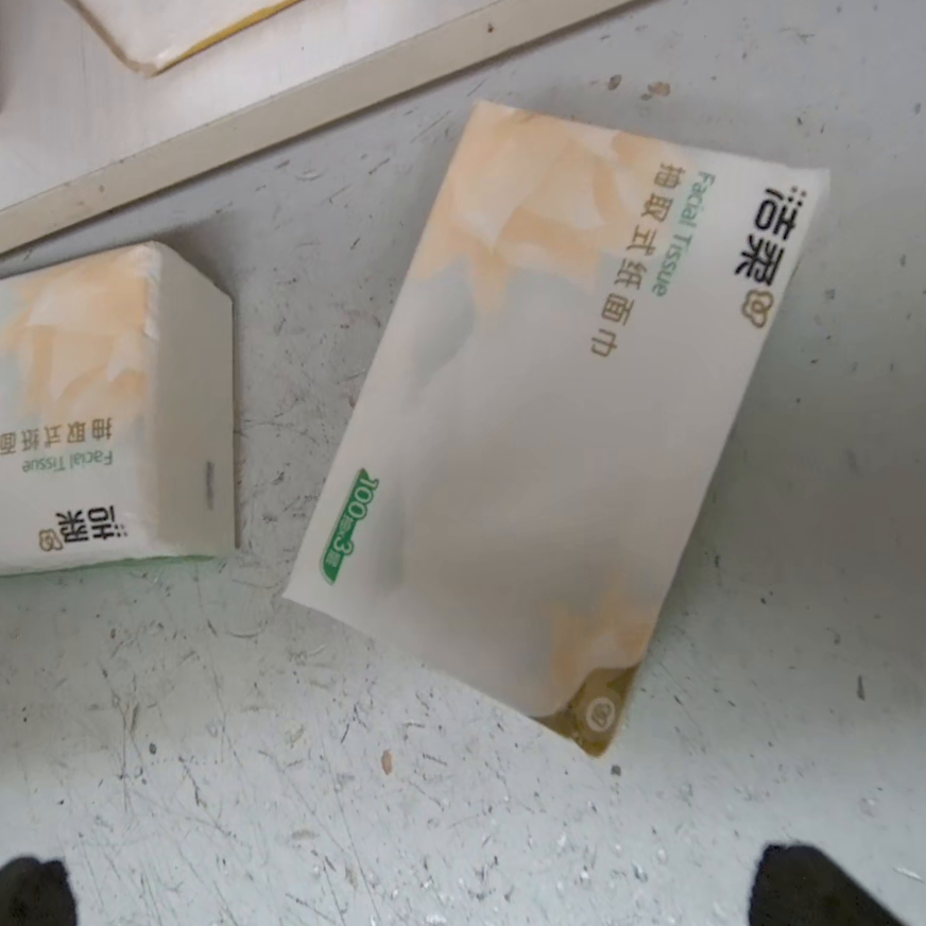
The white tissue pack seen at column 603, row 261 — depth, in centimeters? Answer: Approximately 17.7 cm.
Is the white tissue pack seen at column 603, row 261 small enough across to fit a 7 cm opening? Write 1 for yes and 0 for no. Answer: 0
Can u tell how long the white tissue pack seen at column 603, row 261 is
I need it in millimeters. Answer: I'd guess 134 mm.
